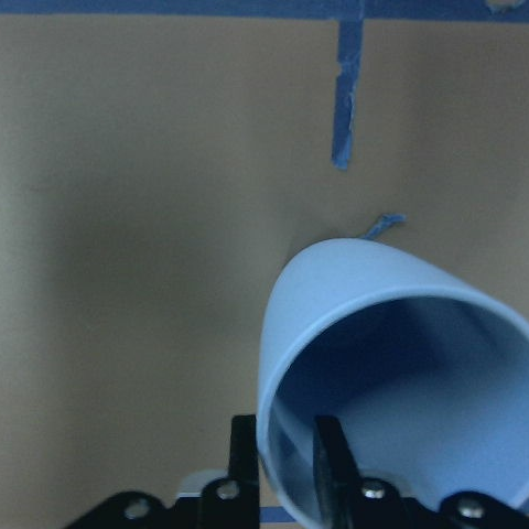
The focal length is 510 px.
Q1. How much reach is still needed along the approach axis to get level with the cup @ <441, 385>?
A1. Approx. 0.026 m.

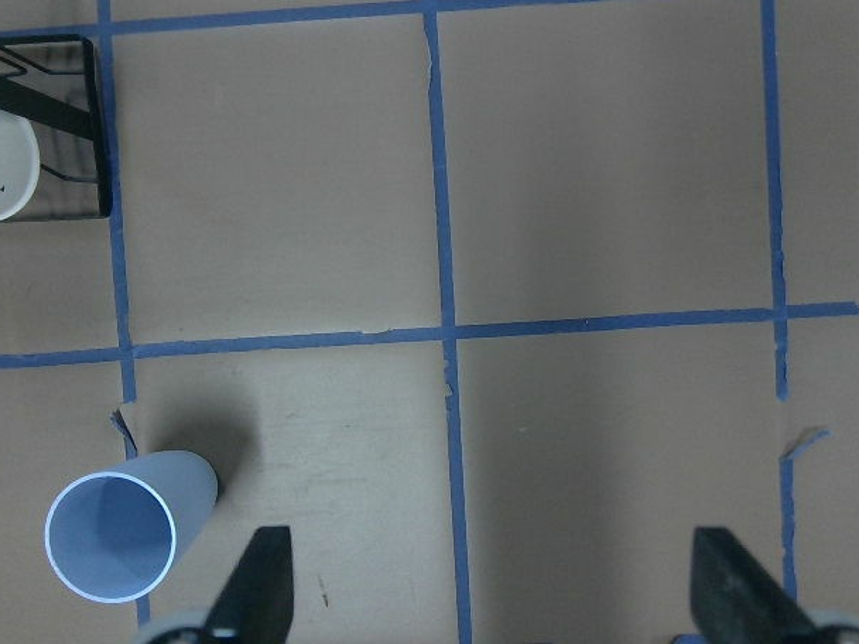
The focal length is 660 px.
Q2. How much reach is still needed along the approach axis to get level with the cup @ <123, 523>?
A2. Approx. 0.283 m.

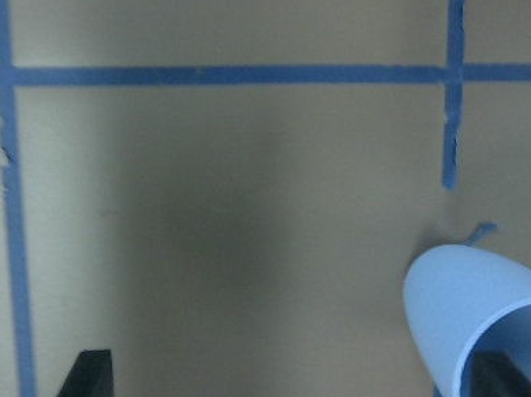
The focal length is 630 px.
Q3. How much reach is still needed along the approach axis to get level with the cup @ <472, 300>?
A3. Approx. 0.117 m.

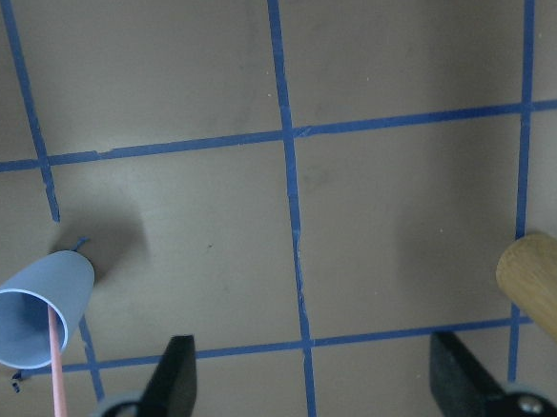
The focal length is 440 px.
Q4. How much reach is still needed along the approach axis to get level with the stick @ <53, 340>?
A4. Approx. 0.212 m.

